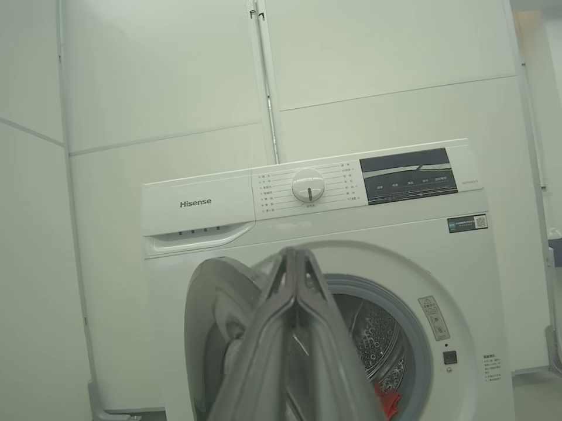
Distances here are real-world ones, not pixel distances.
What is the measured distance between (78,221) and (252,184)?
0.912m

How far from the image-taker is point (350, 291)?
43.5cm

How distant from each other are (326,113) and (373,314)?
0.709 meters

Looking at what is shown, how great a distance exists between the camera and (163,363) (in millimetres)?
445

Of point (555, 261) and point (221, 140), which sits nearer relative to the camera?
point (221, 140)

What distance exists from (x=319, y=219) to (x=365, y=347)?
23.2 centimetres

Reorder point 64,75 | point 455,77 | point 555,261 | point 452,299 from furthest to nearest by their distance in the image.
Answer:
point 555,261, point 64,75, point 455,77, point 452,299

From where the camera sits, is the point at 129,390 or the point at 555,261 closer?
the point at 129,390

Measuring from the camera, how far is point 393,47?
2.982 ft

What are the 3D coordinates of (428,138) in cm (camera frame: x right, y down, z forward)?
(49.5, -24.1, 93.0)

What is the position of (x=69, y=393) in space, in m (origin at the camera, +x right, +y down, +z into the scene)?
(-0.698, 0.609, 0.951)

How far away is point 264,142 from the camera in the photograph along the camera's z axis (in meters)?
0.971

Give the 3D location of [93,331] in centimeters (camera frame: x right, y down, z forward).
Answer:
(-66.1, 43.1, 102.7)

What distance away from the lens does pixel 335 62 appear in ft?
3.053

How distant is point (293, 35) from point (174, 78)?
1.439 feet

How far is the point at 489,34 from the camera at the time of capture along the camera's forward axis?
87.4cm

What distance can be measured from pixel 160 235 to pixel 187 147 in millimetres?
625

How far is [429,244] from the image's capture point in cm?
42.6

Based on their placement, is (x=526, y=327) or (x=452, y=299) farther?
(x=526, y=327)

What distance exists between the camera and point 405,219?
43.3 cm

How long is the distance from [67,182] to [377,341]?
3.724ft

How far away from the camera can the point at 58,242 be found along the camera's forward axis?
3.209ft

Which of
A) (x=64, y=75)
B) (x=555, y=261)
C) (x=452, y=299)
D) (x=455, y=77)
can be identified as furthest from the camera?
(x=555, y=261)
